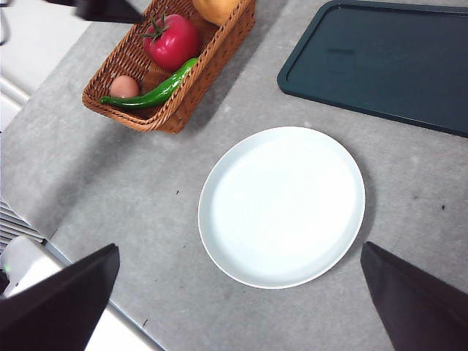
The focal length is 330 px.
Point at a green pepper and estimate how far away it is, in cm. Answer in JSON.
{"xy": [161, 93], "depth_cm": 49.0}
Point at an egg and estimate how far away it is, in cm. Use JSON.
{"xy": [124, 87], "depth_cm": 54.0}
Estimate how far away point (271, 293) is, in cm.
33.1
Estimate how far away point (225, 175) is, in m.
0.41
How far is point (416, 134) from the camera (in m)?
0.35
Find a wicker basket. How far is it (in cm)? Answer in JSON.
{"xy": [129, 60], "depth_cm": 56.7}
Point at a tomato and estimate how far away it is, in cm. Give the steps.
Location: (171, 39)
Opposite edges: (149, 55), (192, 25)
Size in pixels = √((192 - 149)² + (55 - 25)²) = 52 px
Real size ≈ 8.1 cm
Depth = focal length × real size / size in pixels = 330 × 8.1 / 52 = 51.4 cm
